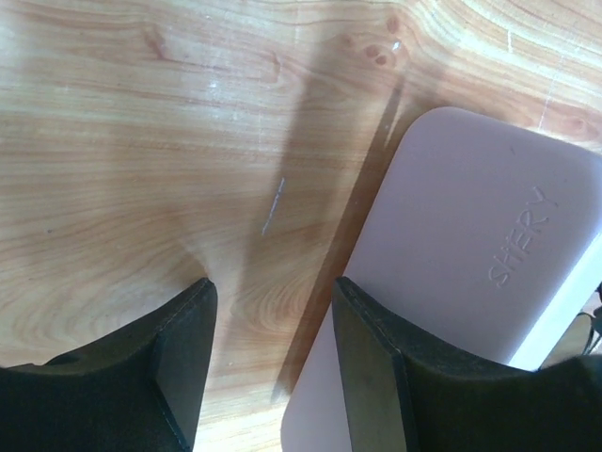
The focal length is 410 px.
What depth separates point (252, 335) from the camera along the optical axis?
0.572 feet

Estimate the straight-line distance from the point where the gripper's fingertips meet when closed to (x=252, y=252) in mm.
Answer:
13

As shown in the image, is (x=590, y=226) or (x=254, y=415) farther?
(x=254, y=415)

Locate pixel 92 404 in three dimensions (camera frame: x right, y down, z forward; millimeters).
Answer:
(-28, 24, 52)

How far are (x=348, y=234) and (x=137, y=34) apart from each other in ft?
0.358

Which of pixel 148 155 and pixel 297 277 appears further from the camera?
pixel 297 277

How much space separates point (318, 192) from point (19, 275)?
4.04 inches

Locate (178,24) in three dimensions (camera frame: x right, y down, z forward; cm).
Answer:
(-3.2, -5.3, 10.4)

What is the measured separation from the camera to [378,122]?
15.3cm

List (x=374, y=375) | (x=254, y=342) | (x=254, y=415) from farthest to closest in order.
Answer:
(x=254, y=415) → (x=254, y=342) → (x=374, y=375)

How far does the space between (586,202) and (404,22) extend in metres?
0.083

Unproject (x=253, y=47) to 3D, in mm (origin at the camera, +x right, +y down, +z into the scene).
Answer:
(-14, -52, 117)

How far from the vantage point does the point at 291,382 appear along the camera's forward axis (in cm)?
20.5

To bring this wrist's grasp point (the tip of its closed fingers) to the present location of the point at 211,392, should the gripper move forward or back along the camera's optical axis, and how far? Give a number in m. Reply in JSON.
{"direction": "forward", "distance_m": 0.030}

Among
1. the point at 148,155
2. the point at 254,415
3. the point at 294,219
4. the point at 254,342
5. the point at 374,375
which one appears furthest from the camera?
the point at 254,415

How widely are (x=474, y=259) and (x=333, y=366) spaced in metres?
0.074

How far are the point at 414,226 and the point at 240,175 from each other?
5.9 centimetres

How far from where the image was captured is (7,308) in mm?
115

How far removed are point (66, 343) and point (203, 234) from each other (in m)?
0.059

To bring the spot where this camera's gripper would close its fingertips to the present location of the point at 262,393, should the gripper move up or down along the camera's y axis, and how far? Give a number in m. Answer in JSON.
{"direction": "down", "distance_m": 0.062}

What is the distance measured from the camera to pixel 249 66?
0.119m

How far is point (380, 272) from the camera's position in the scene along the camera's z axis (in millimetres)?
142

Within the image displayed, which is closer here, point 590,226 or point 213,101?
point 590,226

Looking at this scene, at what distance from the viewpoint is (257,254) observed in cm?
15.4

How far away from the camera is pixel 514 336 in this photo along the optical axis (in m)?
0.103

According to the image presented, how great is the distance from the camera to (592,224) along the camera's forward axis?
92 millimetres

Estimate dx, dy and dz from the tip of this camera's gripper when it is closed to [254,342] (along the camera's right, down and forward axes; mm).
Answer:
(-9, 31, 28)
